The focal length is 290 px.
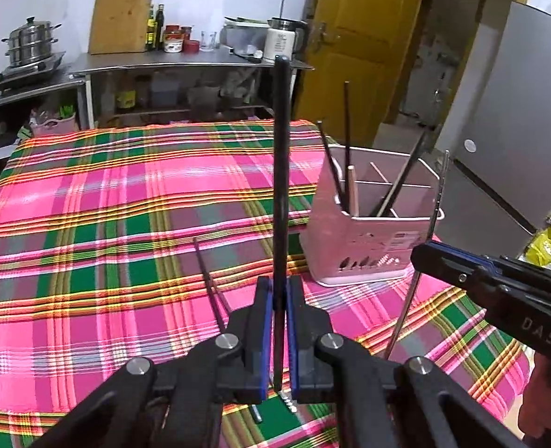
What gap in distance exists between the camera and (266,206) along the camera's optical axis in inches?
17.03

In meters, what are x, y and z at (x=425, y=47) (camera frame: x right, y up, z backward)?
(1.896, 2.198, -2.761)

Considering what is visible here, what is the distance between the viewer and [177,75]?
4.499ft

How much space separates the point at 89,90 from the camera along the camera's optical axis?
0.930m

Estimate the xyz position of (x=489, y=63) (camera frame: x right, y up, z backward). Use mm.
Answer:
(2045, 1488, -1841)

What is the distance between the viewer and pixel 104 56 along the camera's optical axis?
1.065 meters

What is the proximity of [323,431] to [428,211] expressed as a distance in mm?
288

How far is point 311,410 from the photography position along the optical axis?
227 millimetres

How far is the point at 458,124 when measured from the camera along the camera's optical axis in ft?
7.890

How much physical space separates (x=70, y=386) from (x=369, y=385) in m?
0.275

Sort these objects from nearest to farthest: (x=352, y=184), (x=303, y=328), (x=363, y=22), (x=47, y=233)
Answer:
(x=303, y=328), (x=352, y=184), (x=47, y=233), (x=363, y=22)

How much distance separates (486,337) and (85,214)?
599 mm

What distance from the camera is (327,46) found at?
4.557ft

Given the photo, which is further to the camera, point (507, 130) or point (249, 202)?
point (507, 130)

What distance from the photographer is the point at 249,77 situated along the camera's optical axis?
5.000 feet

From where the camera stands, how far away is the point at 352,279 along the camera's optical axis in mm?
350

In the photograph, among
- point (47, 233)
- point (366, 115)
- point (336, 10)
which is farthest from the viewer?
point (366, 115)

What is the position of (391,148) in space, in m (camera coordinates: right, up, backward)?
(1.129, 0.720, -2.572)

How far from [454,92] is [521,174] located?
2.169m

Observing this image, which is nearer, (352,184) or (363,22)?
(352,184)

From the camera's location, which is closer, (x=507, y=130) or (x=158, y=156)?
(x=158, y=156)

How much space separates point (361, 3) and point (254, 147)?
4.625 feet

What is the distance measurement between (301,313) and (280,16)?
191.3 cm
